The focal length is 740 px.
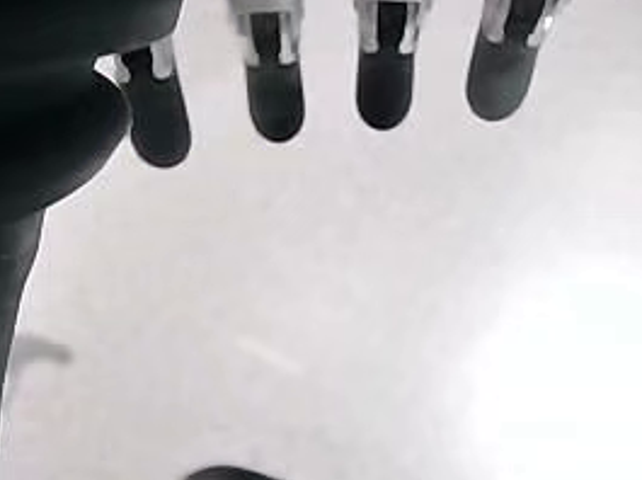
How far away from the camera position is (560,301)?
557mm

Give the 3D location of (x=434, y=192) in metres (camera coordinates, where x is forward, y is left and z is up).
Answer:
(0.575, -0.088, 0.036)

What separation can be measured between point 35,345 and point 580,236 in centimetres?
42.1

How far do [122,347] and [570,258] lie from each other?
34.5 cm

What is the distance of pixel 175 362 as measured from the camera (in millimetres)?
570

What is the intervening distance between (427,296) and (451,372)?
0.058 meters

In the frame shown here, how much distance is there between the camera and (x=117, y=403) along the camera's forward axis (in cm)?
56.7

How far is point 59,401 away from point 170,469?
0.099m

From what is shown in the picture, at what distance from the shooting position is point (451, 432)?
0.548 m

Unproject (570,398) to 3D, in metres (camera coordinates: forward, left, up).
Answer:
(0.546, -0.182, -0.116)

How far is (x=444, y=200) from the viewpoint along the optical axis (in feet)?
1.883

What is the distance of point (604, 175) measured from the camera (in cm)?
56.8

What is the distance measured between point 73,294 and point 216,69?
0.209 metres

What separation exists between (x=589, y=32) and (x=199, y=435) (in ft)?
1.413

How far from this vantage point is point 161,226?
0.585 m

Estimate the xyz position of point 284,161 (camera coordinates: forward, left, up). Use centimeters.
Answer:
(58.7, 2.8, 6.2)

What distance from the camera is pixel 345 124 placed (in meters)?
0.588

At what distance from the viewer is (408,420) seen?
0.552m
